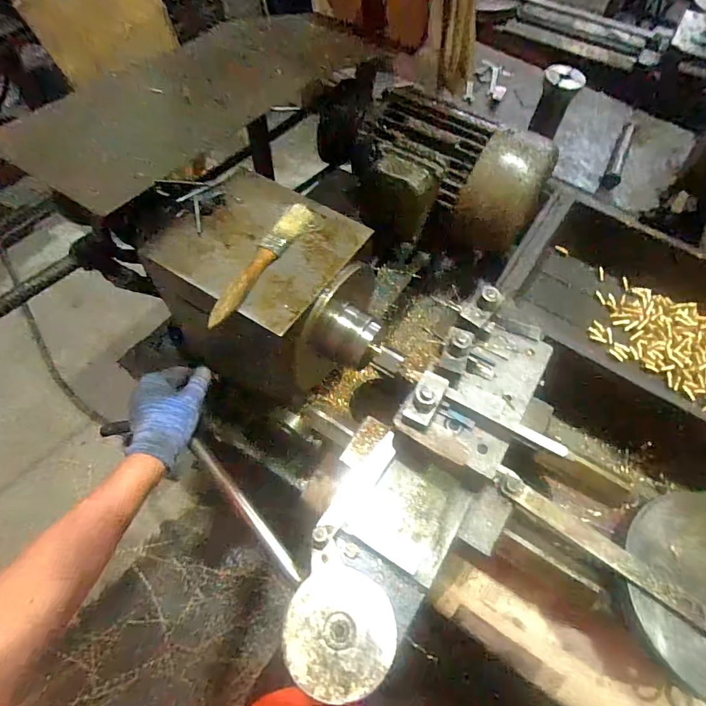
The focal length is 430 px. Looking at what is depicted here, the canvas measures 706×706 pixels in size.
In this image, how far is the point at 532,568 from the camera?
0.520 metres

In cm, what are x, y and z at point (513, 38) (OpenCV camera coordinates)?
(37.6, -73.8, 99.8)

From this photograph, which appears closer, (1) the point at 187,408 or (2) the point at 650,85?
(1) the point at 187,408

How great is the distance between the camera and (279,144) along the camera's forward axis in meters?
2.086

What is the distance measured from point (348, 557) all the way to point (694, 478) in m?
0.482

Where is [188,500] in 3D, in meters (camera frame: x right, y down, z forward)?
(-0.489, 0.442, 1.270)

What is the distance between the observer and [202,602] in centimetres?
113.4

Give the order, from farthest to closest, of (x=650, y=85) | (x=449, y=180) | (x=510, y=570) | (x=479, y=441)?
(x=650, y=85) → (x=449, y=180) → (x=510, y=570) → (x=479, y=441)

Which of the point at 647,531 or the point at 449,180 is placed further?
the point at 449,180

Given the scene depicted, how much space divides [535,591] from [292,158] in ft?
6.914

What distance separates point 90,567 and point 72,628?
1.049 meters

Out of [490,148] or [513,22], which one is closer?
[490,148]

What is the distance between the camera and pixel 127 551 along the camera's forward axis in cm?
119.1

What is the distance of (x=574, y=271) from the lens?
2.520 feet

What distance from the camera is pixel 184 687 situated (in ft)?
3.451

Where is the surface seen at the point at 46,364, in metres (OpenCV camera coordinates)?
(-1.240, 0.047, 1.728)

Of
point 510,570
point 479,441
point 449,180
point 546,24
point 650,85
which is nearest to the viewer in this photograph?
point 479,441

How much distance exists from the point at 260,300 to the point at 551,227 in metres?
0.531

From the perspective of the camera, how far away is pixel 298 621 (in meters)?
0.370

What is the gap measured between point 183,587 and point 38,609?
978mm

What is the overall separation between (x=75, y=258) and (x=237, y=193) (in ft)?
0.724

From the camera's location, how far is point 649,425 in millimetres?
570

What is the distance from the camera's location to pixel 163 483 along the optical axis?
1.297 m
